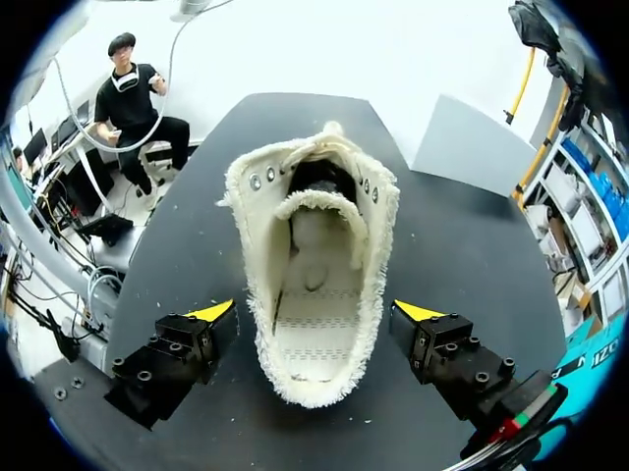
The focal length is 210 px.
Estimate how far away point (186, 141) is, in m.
1.139
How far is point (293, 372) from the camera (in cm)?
11.7
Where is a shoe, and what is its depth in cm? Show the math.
Position in the image: (313, 201)
Edges: (248, 285), (392, 247)
Size in pixels = sqrt((392 - 248)^2 + (285 - 247)^2) = 149 px
Real size: about 8.1 cm
Depth = focal length * real size / size in pixels = 210 * 8.1 / 149 = 11.4 cm
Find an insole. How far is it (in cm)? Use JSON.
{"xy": [317, 311], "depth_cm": 14.8}
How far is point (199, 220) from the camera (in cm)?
20.4
